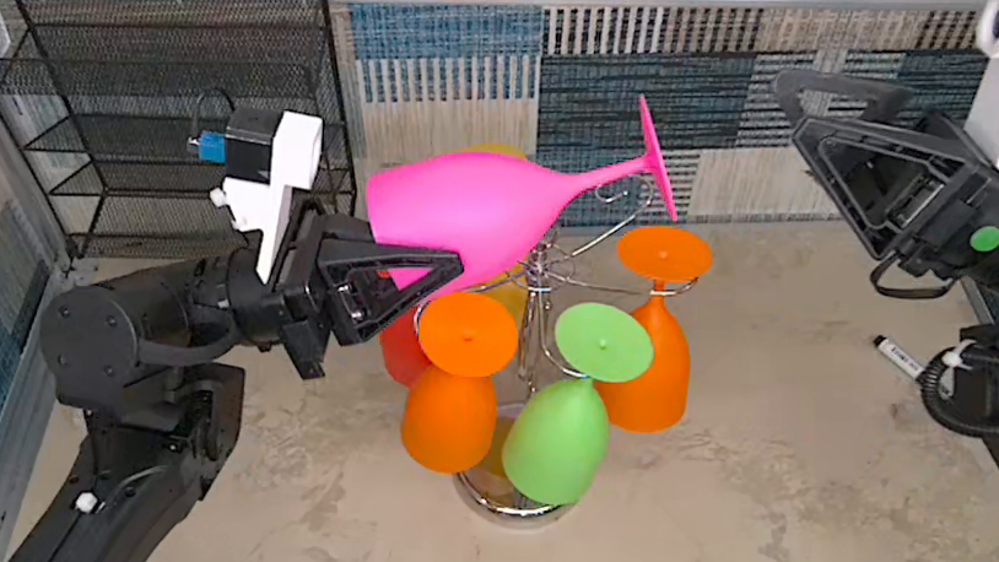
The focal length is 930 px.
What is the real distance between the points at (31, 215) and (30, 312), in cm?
12.5
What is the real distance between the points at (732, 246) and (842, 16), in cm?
31.6
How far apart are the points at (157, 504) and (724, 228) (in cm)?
93.0
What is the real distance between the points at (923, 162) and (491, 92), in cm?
71.5
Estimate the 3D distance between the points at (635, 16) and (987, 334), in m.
0.636
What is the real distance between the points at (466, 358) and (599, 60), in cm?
53.6
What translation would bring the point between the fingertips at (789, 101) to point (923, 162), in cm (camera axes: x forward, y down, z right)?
-4.4, 4.0, 5.0
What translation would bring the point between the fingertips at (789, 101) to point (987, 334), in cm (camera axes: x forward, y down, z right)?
2.8, 12.5, 12.1
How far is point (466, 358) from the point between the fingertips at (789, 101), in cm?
29.7
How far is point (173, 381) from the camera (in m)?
0.539
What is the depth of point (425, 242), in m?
0.527
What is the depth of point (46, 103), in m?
1.101
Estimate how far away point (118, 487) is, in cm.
52.0
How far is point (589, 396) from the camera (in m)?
0.732
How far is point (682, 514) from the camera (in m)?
0.985
